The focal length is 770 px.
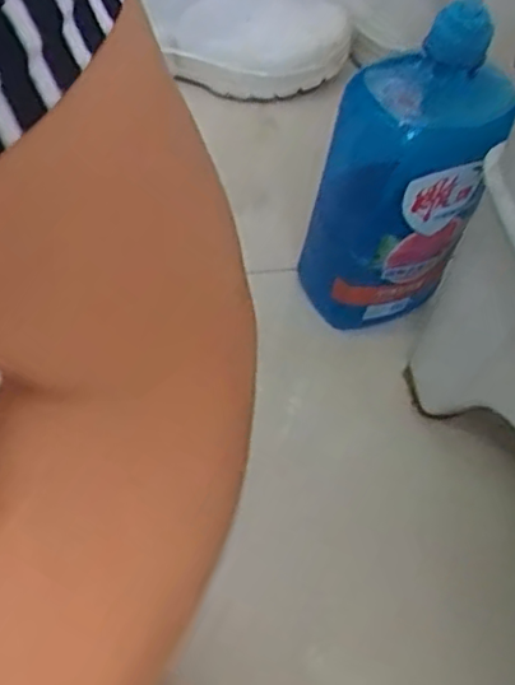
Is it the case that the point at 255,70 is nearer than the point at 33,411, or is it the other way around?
the point at 33,411

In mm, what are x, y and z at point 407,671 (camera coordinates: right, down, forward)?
(103, 227, 540)

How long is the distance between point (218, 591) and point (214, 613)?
16 mm

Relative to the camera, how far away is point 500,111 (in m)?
0.474

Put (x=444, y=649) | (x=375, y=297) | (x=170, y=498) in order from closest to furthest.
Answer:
(x=170, y=498) → (x=444, y=649) → (x=375, y=297)

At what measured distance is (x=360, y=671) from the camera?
0.544 metres

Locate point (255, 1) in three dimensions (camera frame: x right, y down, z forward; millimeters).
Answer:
(-2, -321, 725)

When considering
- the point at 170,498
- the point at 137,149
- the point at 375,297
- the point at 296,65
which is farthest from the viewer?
the point at 296,65

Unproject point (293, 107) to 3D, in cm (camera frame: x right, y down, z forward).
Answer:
(3.5, -22.9, 75.2)

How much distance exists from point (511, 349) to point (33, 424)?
32.9 cm

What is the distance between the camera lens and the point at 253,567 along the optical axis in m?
0.579

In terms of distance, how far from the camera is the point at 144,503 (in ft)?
0.666

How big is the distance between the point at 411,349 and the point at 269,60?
1.081 feet

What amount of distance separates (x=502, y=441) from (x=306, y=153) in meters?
0.349

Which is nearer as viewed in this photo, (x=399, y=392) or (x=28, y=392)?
(x=28, y=392)

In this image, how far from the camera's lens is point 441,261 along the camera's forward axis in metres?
0.610

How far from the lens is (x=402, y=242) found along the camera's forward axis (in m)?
0.552

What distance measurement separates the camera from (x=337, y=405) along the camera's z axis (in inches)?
24.07

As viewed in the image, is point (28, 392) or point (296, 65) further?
point (296, 65)

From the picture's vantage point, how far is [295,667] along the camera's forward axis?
21.59 inches

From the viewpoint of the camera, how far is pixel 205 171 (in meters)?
0.214

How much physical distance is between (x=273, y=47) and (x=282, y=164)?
4.67 inches

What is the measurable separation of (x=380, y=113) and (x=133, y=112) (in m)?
0.359
